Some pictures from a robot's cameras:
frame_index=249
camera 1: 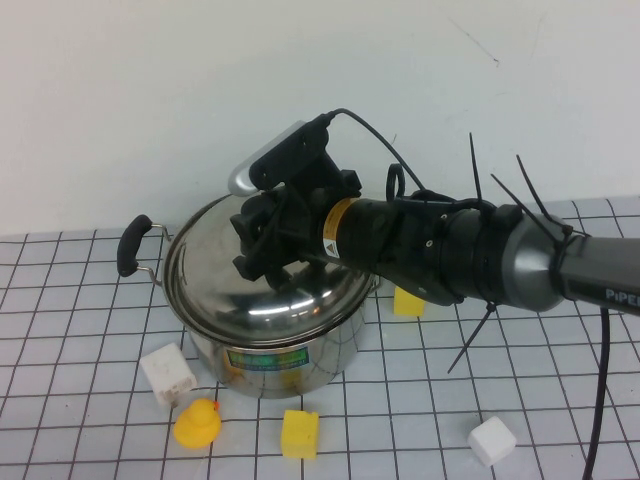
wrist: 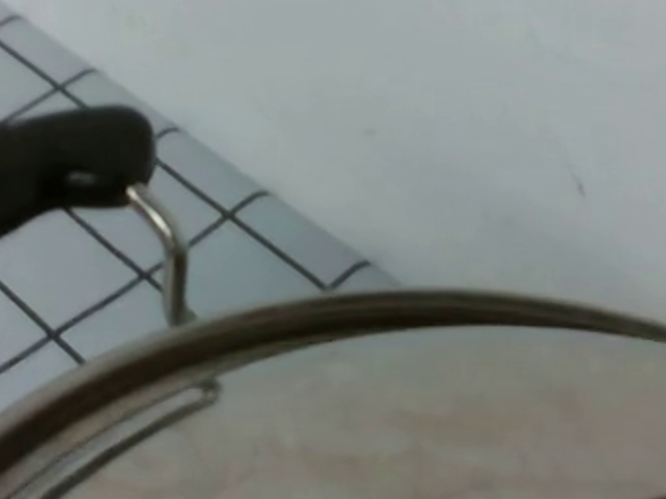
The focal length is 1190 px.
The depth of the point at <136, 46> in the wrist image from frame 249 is forty-three centimetres.
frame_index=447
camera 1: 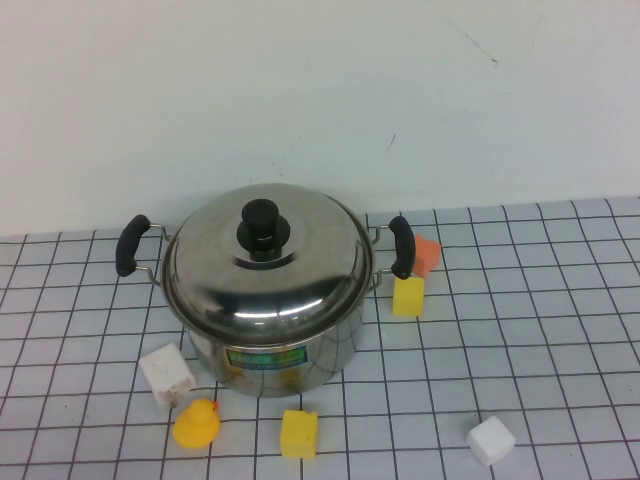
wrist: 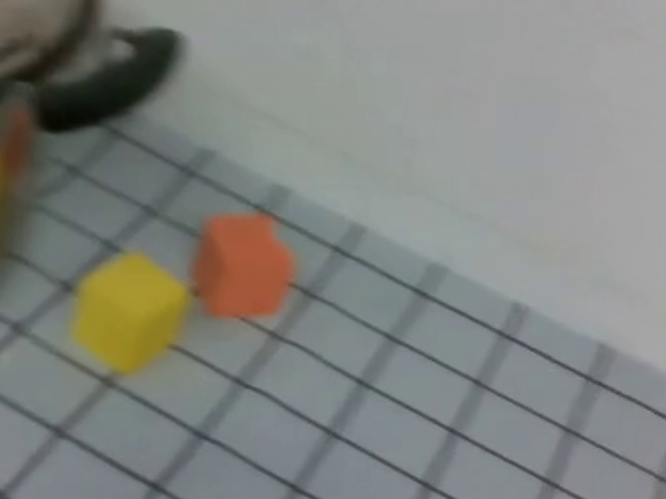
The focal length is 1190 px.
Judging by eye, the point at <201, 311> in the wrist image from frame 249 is thirty-eight centimetres from the camera.
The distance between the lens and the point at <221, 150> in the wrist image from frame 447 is sixty-six centimetres.
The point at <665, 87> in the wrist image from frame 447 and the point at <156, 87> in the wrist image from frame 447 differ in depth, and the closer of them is the point at <156, 87> in the wrist image from frame 447.
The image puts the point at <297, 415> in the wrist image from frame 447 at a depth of fifty-three centimetres.
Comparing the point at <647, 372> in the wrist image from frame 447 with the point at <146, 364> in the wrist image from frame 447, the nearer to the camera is the point at <146, 364> in the wrist image from frame 447.
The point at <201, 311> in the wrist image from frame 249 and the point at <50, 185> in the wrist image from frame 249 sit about seventeen centimetres from each other.
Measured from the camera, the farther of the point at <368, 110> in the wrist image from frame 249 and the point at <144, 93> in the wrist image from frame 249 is the point at <144, 93> in the wrist image from frame 249.
